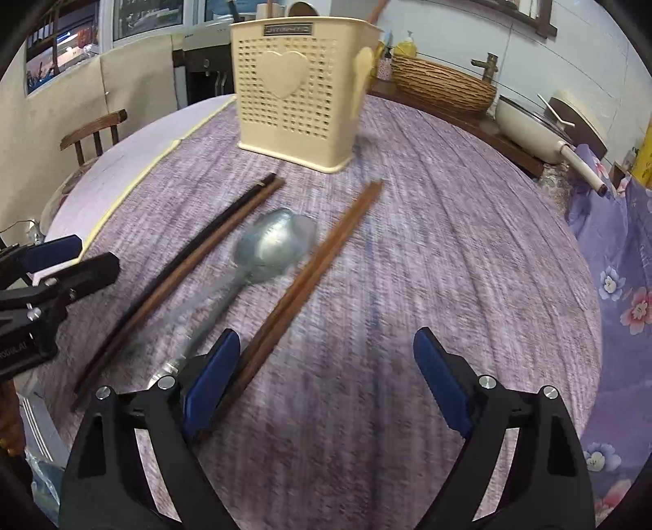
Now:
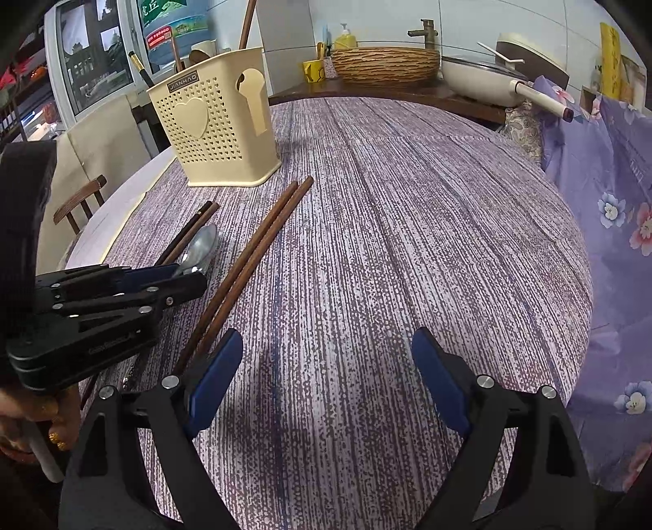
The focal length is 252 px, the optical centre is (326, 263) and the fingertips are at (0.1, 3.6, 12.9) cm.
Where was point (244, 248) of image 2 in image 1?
[324, 244]
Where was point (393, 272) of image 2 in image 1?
[480, 314]
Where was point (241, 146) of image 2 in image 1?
[331, 125]
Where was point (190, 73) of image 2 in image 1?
[302, 24]
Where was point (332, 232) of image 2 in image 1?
[424, 256]
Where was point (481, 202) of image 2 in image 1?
[536, 259]
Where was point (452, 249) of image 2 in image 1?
[520, 301]
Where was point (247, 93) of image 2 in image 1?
[360, 71]
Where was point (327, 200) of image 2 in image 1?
[413, 216]
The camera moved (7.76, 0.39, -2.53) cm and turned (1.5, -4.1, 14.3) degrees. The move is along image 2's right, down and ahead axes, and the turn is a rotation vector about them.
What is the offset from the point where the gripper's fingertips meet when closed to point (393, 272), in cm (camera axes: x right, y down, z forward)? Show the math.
Match in image 1: (480, 314)
Lens distortion: too large to triangulate
Depth ~ 16.4 cm
Right of the camera ~ 4.5 cm
Down from the camera ~ 0.7 cm
Offset = (right, down, depth) - fingertips = (4.5, 0.7, 16.4) - (0.1, 3.6, 12.9) = (4.4, -2.9, 3.5) cm
Between the fingers? no
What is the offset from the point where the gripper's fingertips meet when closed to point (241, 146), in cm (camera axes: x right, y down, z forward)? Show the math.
Match in image 1: (331, 125)
Lens distortion: too large to triangulate
Depth ~ 23.0 cm
Right of the camera ~ -8.8 cm
Down from the camera ~ -12.1 cm
Offset = (right, down, depth) - fingertips = (-8.8, -12.1, 23.0) - (0.1, 3.6, 12.9) = (-8.9, -15.7, 10.1) cm
Between the fingers? no
